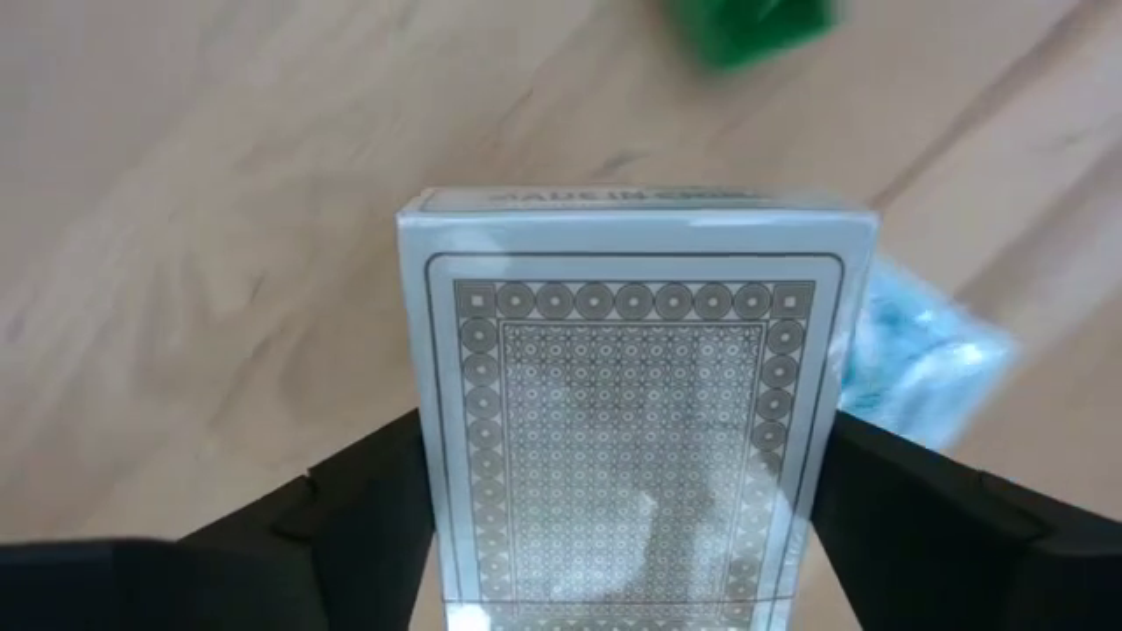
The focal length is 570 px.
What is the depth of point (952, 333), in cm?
16.6
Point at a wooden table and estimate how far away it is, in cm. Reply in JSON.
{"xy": [213, 211], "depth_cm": 13.5}
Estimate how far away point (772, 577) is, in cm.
9.7
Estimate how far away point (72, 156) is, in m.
0.126
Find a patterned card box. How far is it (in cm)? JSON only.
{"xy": [635, 421], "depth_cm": 8.6}
